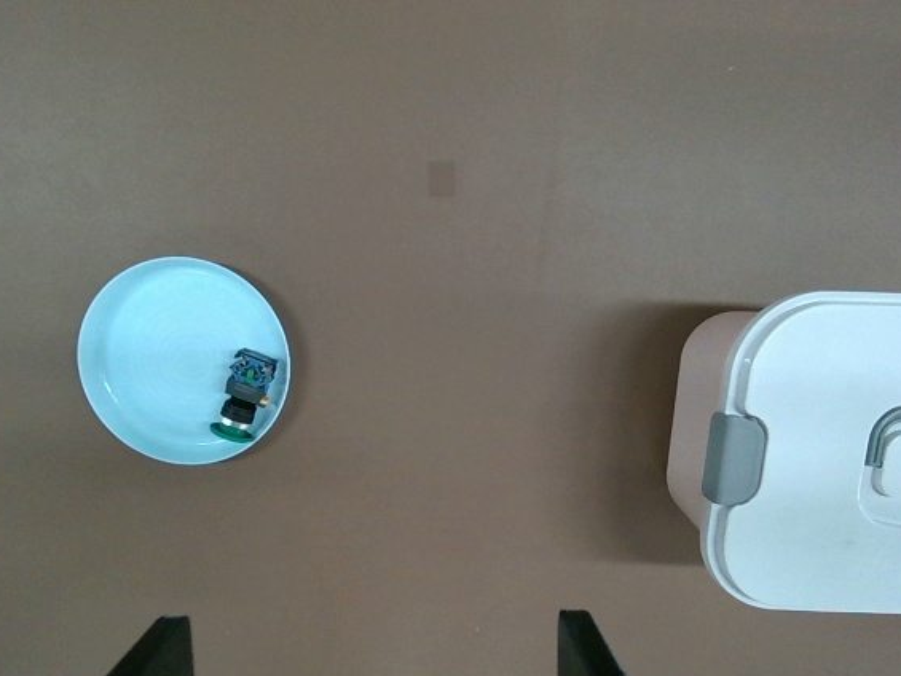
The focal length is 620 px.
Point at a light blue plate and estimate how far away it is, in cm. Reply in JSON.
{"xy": [163, 330], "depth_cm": 55.3}
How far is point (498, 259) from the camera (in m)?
0.551
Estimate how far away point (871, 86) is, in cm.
53.1
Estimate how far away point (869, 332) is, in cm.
40.5
